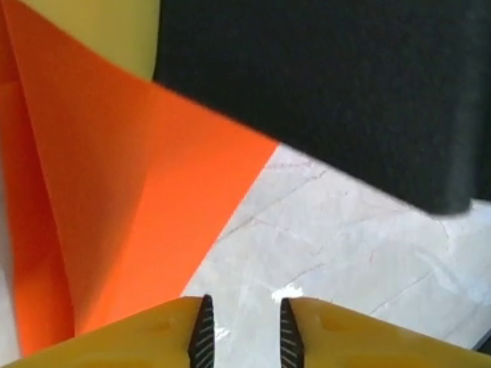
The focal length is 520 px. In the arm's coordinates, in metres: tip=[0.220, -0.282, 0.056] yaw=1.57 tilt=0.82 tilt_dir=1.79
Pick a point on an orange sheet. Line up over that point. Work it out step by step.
Orange sheet: at (126, 177)
Spot straight below the gripper: (125, 250)
Error right in the picture ≈ 0.002 m
Error up in the picture ≈ 0.017 m
Picture right, in the arm's axes = (cos(yaw), sin(yaw)) = (cos(1.57), sin(1.57)) = (0.001, 1.000)
Picture up, in the arm's axes = (-sin(yaw), cos(yaw)) = (-1.000, 0.001)
Move = error right · picture right + error up · picture up = 0.002 · (0.001, 1.000) + 0.017 · (-1.000, 0.001) = (-0.017, 0.002) m
New position = tip + move = (0.220, -0.282) + (-0.017, 0.002) = (0.203, -0.280) m
Length of the move = √((-0.017)² + 0.002²) = 0.017 m
Lined up already (within 0.02 m)? 0.017 < 0.02, so yes
